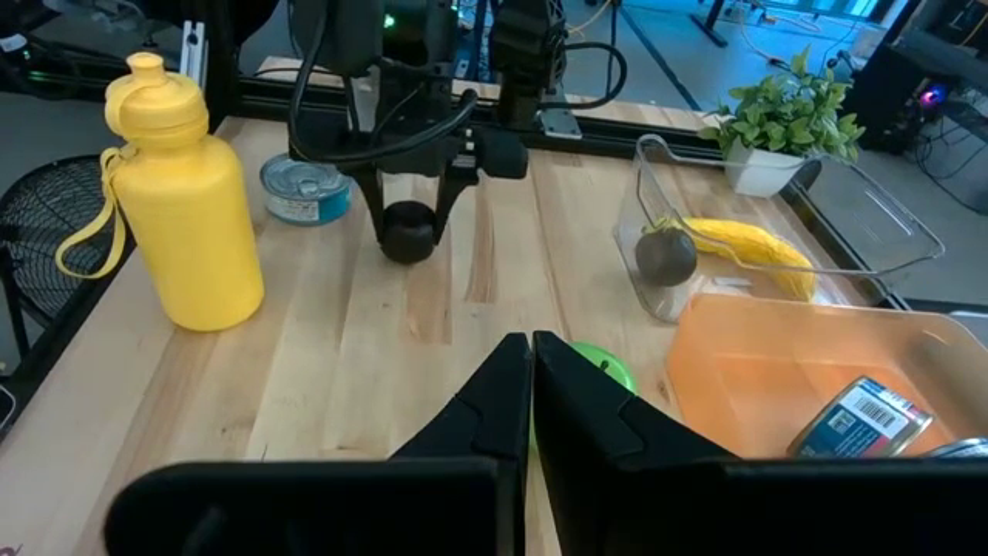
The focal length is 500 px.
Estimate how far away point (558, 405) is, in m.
0.079
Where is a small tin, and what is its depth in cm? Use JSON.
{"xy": [306, 187], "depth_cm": 47.6}
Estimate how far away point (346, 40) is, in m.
0.297
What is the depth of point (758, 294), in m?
0.516
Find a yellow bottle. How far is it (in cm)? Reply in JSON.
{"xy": [173, 175], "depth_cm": 29.5}
